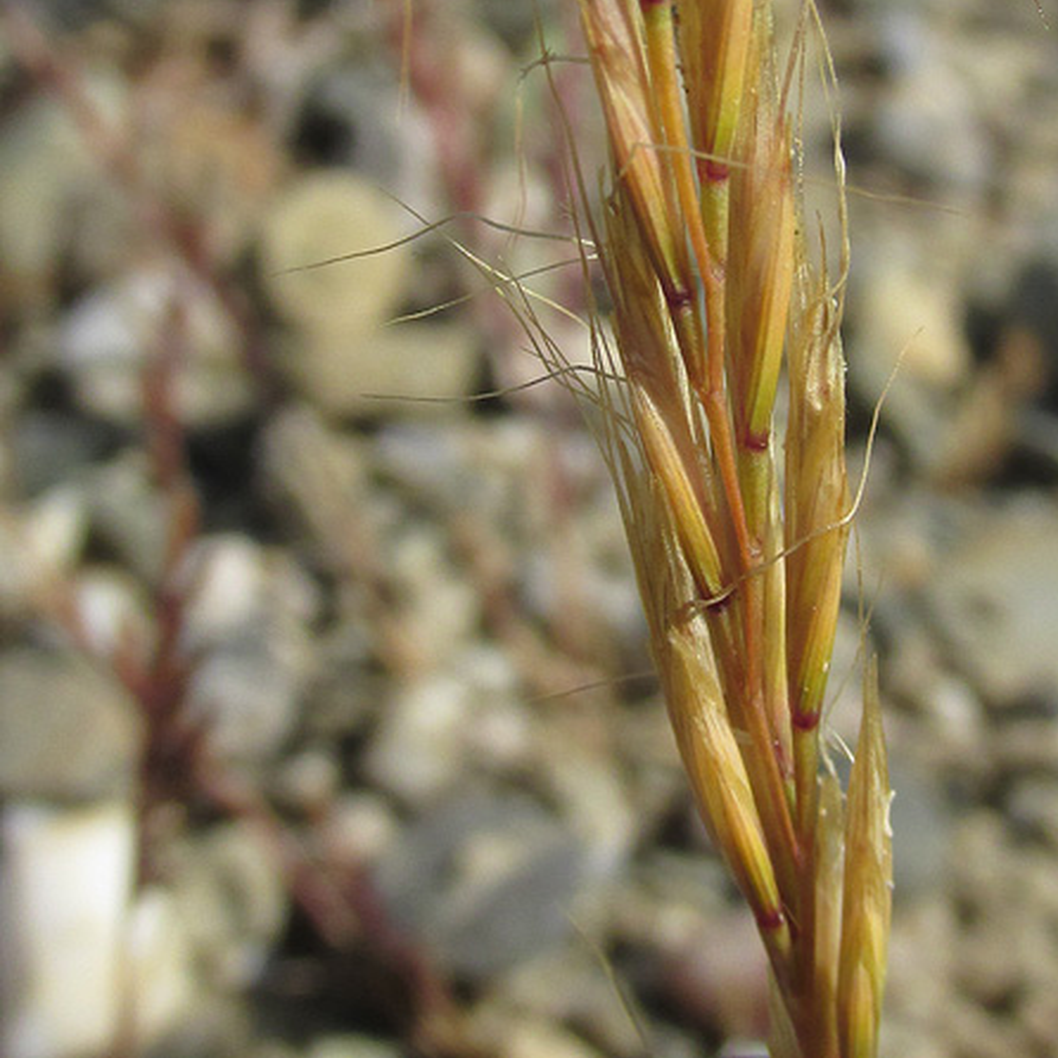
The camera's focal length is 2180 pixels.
| the surface at 466,916 camera depth | 17.5cm. |
| nearer to lens (the surface at 639,245 / the small pebble at 150,340) | The surface at 639,245. |
| the gray stone at 1035,601 range from camera | 20.5cm. |
